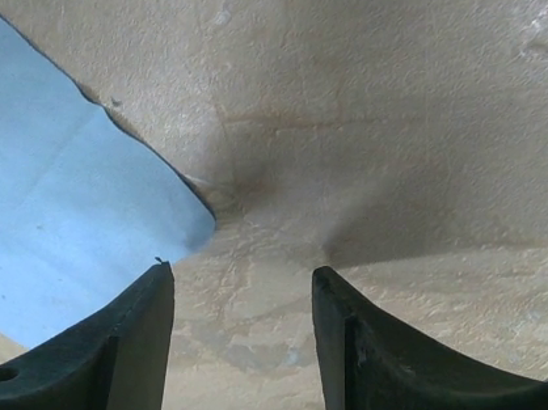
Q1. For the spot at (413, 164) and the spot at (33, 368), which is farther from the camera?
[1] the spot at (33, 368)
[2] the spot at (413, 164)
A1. 2

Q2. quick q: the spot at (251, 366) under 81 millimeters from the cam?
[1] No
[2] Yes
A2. 1

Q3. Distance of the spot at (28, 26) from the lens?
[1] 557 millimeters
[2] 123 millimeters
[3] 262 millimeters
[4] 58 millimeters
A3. 2

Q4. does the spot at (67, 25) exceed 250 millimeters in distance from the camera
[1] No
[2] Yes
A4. 1

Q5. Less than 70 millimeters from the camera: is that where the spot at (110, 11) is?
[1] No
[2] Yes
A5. 1

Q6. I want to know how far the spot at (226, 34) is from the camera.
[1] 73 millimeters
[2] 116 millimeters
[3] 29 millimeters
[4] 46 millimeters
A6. 2

